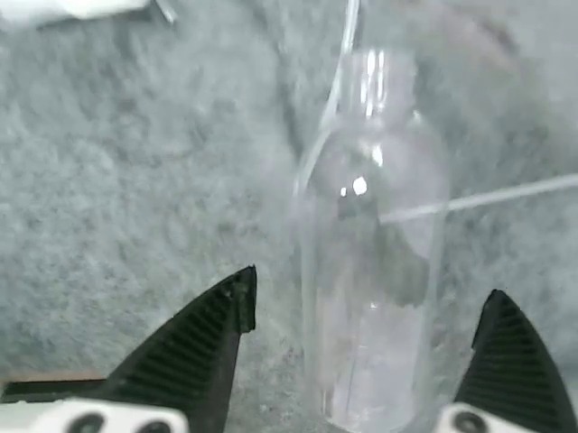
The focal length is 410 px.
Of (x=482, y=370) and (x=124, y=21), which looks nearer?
(x=482, y=370)

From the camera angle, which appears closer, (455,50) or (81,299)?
(455,50)

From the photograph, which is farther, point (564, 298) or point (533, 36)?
point (564, 298)

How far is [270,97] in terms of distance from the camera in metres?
0.135

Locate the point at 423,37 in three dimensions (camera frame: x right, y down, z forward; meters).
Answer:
(0.040, -0.057, 0.130)

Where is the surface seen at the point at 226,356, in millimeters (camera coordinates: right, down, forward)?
(-17, 34, 98)

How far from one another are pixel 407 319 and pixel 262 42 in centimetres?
12.0

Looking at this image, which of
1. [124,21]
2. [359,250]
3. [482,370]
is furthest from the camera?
[359,250]

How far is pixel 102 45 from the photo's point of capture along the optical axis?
0.422 ft

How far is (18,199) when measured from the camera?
0.468 feet

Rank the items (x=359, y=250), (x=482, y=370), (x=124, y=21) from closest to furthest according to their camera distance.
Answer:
(x=482, y=370), (x=124, y=21), (x=359, y=250)

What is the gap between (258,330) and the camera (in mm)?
168

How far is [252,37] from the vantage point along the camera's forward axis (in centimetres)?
12.9

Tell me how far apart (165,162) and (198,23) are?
0.152ft

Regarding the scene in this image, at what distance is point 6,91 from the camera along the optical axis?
0.434 ft

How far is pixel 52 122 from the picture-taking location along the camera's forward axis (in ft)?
0.441

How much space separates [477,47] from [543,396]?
0.104 metres

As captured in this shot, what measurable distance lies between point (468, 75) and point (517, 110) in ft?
0.071

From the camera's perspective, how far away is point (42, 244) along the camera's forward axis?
14.9cm

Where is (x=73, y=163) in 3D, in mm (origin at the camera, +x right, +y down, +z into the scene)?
(-76, -18, 139)

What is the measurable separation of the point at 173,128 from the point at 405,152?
0.262ft

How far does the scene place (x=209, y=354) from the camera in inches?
3.71

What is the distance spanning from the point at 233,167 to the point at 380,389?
11.7cm
